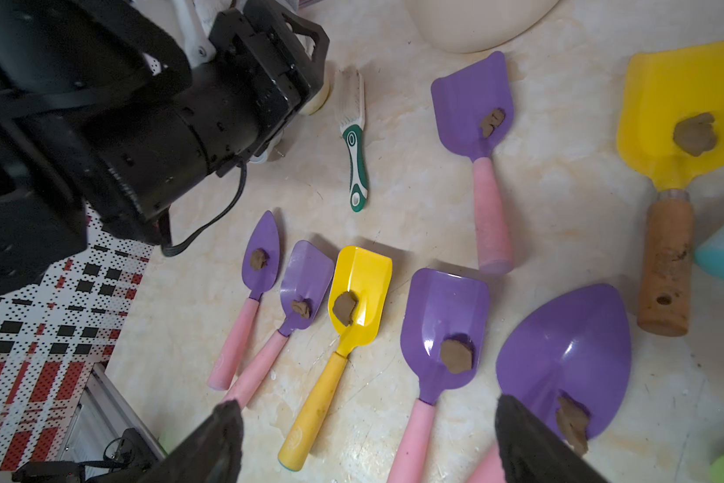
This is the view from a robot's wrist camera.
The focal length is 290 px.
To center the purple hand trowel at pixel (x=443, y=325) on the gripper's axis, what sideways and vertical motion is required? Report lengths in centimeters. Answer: right 6.6 centimeters, down 7.6 centimeters
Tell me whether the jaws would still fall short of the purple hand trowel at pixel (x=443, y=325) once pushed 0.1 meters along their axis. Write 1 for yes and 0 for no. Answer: 1
